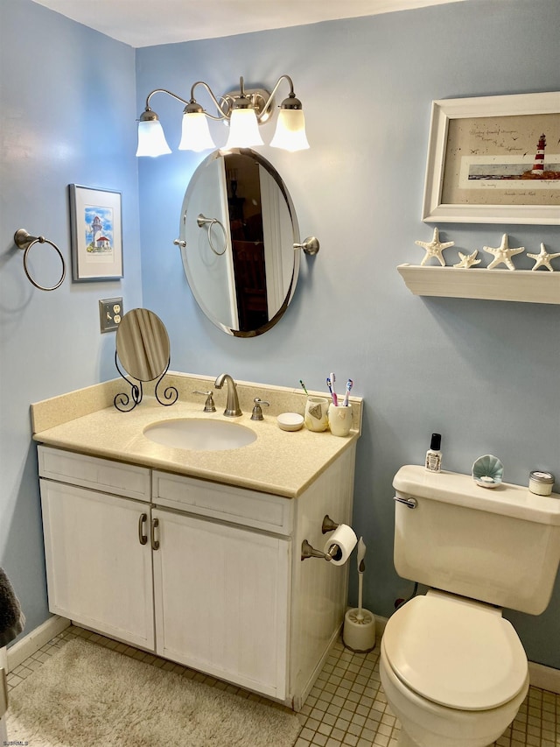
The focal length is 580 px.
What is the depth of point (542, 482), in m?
1.784
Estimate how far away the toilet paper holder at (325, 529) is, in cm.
174.4
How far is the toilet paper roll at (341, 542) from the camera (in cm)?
175.4
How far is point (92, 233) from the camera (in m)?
2.113
